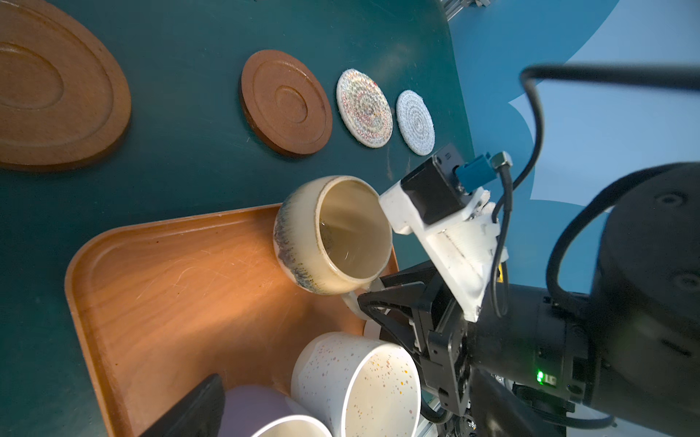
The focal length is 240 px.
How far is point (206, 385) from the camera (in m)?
0.085
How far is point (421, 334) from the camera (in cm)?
17.1
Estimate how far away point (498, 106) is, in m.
0.556
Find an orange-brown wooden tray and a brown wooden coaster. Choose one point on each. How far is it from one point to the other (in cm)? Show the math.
Orange-brown wooden tray: at (186, 302), depth ≈ 19.6 cm
Brown wooden coaster: at (285, 105), depth ≈ 26.8 cm
Offset across the image ≈ 19.4 cm
Depth offset = 26.8 − 19.6 = 7.2 cm
Distance = √(offset across the image² + depth offset²) = √(19.4² + 7.2²) = 20.7 cm
